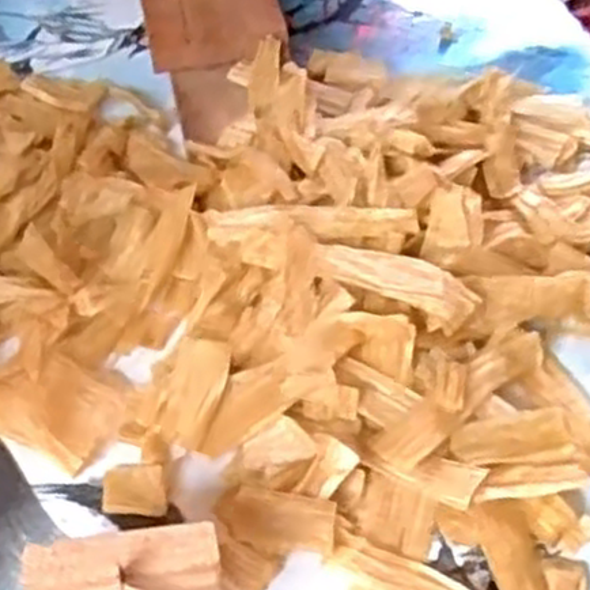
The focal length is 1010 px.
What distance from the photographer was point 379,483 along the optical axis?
0.464 m

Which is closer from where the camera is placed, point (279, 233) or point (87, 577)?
point (87, 577)

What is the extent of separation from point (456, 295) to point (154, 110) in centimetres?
24.8

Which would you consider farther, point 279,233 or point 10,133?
point 10,133

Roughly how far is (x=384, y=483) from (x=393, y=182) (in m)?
0.166

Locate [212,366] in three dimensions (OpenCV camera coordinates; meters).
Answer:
(-0.040, 0.034, 0.484)

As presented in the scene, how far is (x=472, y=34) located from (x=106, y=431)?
0.391 meters

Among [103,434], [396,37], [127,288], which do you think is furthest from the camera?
[396,37]

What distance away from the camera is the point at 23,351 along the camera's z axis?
499 millimetres

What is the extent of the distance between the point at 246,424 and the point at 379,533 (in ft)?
0.251

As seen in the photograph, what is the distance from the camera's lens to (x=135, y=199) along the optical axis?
0.565m

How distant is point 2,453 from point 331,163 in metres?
0.231

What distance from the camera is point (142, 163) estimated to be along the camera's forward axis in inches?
23.67

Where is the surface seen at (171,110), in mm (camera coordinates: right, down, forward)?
(-79, -117, 638)

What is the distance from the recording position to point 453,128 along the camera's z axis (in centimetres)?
58.5

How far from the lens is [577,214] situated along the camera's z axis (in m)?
0.561

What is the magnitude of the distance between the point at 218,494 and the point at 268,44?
29.9cm

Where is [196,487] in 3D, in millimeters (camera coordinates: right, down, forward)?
(-46, 89, 470)

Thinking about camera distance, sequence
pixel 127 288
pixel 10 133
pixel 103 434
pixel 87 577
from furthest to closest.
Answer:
pixel 10 133 → pixel 127 288 → pixel 103 434 → pixel 87 577

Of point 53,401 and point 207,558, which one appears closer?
point 207,558

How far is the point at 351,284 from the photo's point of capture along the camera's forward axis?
505 millimetres

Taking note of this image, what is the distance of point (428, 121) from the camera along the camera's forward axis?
22.83 inches

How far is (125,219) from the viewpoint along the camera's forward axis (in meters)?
0.562
